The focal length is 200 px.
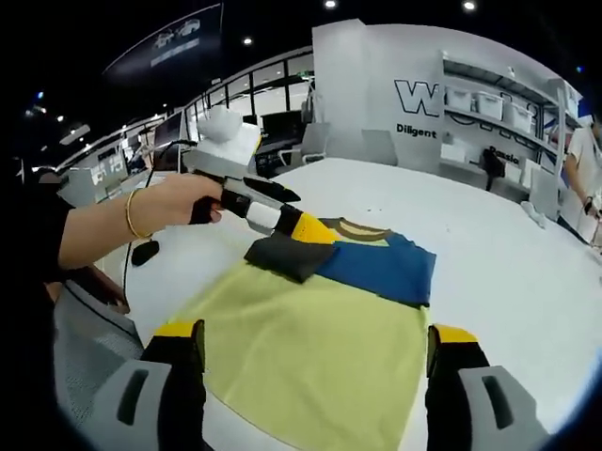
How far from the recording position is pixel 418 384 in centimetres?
15.9

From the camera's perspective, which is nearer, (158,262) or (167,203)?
(167,203)

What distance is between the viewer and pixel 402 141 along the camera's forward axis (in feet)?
7.108

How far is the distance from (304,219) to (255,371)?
0.196 meters

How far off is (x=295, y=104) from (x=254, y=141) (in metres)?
3.629

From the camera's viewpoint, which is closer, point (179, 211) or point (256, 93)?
point (179, 211)

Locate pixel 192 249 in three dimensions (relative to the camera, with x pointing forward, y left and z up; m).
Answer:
(0.420, 0.292, -0.036)

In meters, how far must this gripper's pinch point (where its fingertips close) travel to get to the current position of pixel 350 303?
0.167

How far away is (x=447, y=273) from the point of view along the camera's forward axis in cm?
30.9

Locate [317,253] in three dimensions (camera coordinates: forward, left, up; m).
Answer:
(0.381, -0.011, -0.036)

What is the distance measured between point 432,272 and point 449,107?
6.199ft

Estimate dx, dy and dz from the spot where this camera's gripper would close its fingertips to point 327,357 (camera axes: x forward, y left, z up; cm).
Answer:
(8.3, -0.8, -9.6)

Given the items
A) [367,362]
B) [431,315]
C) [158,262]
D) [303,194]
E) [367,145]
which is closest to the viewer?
[367,362]

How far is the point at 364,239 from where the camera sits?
414 mm

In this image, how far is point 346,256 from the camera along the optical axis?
371 mm

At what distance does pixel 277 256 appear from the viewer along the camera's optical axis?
37.3cm

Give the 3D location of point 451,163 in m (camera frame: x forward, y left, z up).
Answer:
(1.490, -1.367, 0.702)

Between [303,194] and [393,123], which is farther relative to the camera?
[393,123]

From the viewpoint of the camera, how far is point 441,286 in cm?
28.6

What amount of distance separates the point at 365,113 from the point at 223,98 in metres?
3.740

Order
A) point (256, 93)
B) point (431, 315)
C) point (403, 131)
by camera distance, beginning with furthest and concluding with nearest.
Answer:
point (256, 93) → point (403, 131) → point (431, 315)

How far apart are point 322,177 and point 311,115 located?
6.226 feet

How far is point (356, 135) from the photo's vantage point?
2335mm

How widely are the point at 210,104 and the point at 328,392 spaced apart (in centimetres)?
596.2

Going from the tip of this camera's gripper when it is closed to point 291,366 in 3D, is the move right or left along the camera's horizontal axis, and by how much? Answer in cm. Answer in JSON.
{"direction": "left", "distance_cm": 3.7}

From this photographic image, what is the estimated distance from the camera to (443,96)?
3.947 feet

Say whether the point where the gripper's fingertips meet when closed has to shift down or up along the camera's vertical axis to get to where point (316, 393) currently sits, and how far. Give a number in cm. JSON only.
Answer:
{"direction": "down", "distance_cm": 12.3}
